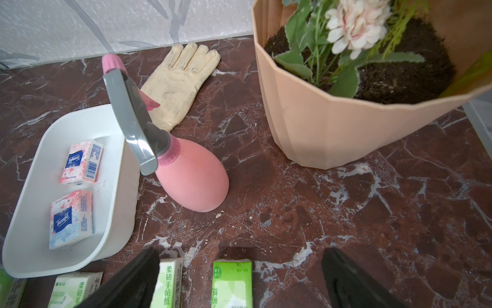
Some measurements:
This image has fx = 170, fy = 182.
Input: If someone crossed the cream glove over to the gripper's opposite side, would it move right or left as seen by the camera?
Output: right
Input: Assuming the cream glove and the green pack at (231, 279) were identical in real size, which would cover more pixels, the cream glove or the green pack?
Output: the green pack
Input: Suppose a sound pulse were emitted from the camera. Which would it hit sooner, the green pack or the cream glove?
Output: the green pack
